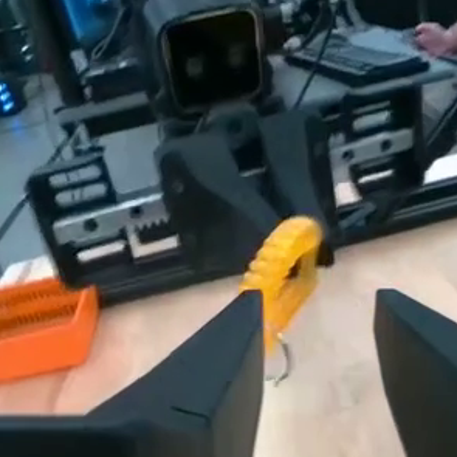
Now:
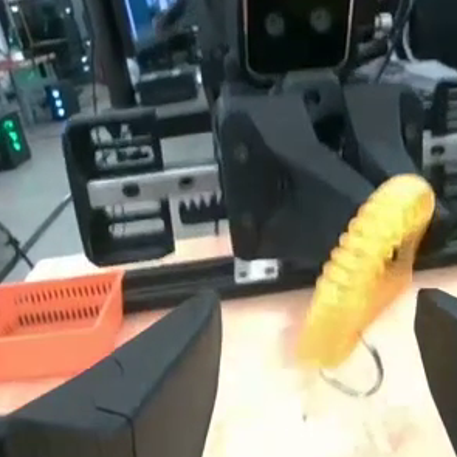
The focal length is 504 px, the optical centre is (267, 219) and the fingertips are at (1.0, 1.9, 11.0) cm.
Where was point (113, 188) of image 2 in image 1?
[76, 226]
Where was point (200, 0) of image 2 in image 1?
[133, 30]
